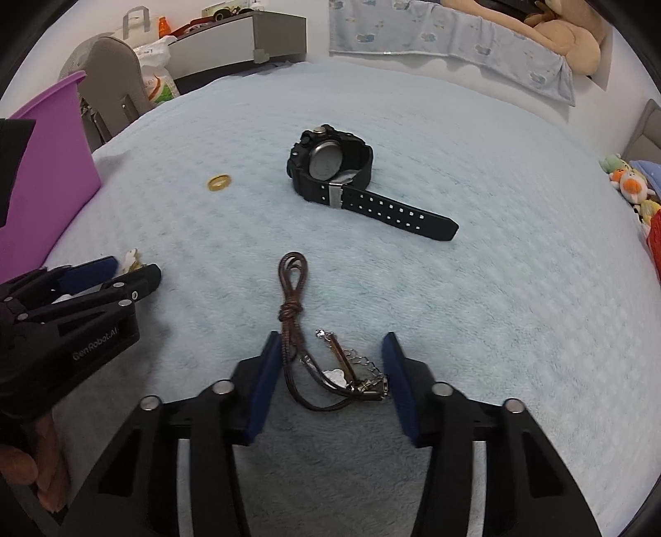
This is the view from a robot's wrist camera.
<question>How far away does the spot at pixel (210, 322) sit from the point where this was shot in m? Answer in JSON.</question>
<answer>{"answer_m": 0.12}</answer>
<question>How far does the camera sit from the spot at pixel (131, 349) in m? Answer in JSON.</question>
<answer>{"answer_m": 0.11}</answer>
<question>Say the depth of the spot at pixel (179, 141). (Unit: m) Answer in JSON.</question>
<answer>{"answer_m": 0.28}</answer>
<question>The spot at pixel (332, 129) is how far from the camera in m? Answer in JSON.</question>
<answer>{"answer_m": 0.17}</answer>
<question>Is the spot at pixel (433, 108) at less than 0.18m from the camera? Answer in JSON.</question>
<answer>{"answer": false}</answer>
<question>Which has the larger distance to the camera, the spot at pixel (446, 245) or the spot at pixel (331, 329)? Answer in JSON.</question>
<answer>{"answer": "spot at pixel (446, 245)"}</answer>
<question>Checking: how far is the spot at pixel (446, 245) from the spot at pixel (332, 129) in m? Answer in JSON.</question>
<answer>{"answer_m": 0.12}</answer>
